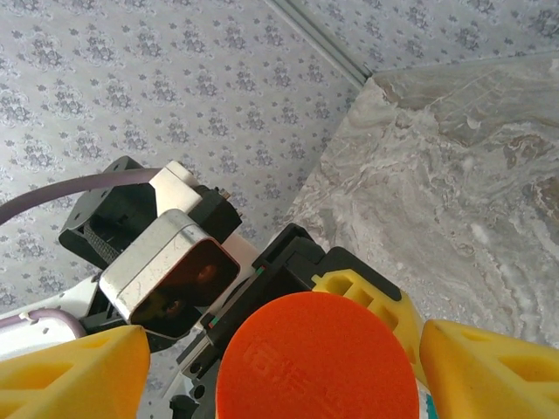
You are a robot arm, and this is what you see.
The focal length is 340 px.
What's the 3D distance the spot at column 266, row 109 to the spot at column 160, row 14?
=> Measured in 3D, the distance from the spot at column 266, row 109 to the spot at column 160, row 14 is 28.1 centimeters.
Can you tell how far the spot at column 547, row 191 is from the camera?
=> In camera coordinates, the spot at column 547, row 191 has a depth of 37.7 centimeters.
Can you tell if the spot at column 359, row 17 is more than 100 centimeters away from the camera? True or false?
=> False.
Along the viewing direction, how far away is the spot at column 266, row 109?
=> The estimated depth of the spot at column 266, row 109 from the camera is 78.2 centimeters.
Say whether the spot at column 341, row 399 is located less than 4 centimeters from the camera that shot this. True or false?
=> False.
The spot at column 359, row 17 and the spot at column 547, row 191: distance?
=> The spot at column 547, row 191 lies at a distance from the spot at column 359, row 17 of about 46.7 centimeters.
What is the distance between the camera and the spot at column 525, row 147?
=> In this image, the depth of the spot at column 525, row 147 is roughly 42.0 centimeters.
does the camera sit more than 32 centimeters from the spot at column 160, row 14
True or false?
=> True.
